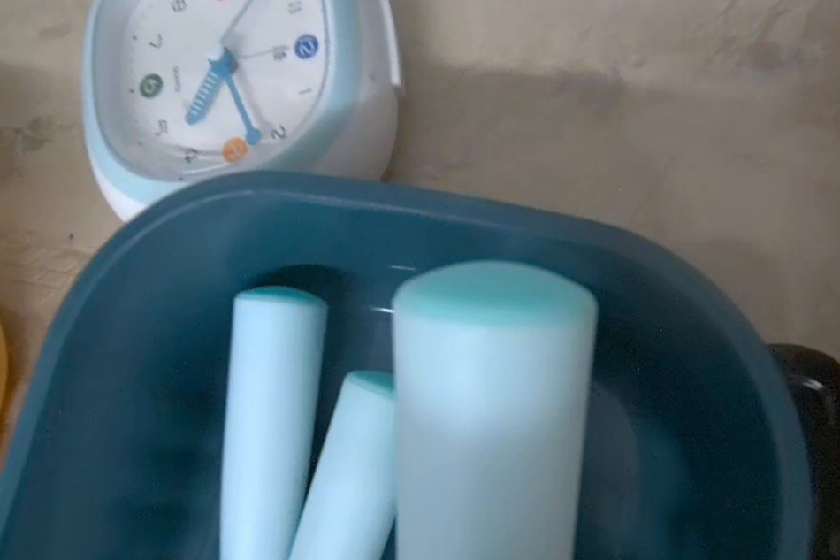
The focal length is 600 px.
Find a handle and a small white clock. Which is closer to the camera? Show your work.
Handle: at (816, 379), depth: about 14.2 cm
Small white clock: at (239, 40), depth: about 18.9 cm
Comparison: 14.2 < 18.9
Answer: handle
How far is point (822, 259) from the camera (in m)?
0.184
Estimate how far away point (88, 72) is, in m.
0.185
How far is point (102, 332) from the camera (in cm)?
14.2
